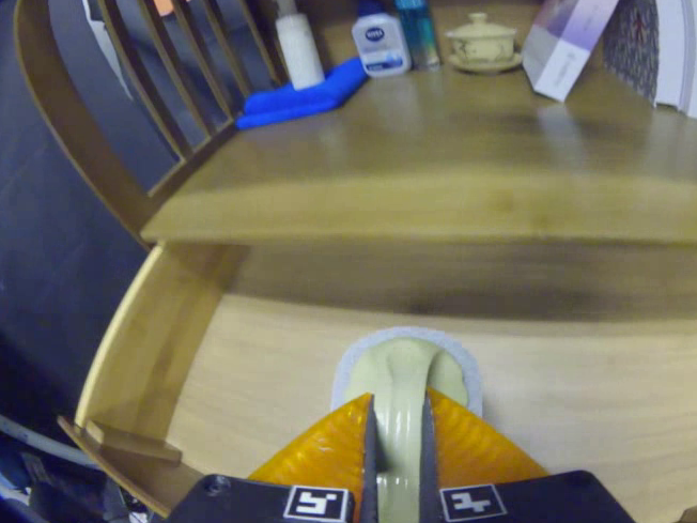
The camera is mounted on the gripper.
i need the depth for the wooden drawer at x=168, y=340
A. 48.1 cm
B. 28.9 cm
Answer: B. 28.9 cm
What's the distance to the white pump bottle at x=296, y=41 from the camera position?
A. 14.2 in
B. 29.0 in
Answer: A. 14.2 in
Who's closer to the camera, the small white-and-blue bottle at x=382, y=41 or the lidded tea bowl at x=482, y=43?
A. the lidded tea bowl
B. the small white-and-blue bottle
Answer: A. the lidded tea bowl
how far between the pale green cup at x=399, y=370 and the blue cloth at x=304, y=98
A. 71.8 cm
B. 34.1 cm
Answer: B. 34.1 cm
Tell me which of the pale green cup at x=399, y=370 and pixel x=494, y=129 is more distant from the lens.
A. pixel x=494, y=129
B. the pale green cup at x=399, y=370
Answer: A. pixel x=494, y=129
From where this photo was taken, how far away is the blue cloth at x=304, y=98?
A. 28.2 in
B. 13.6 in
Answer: B. 13.6 in
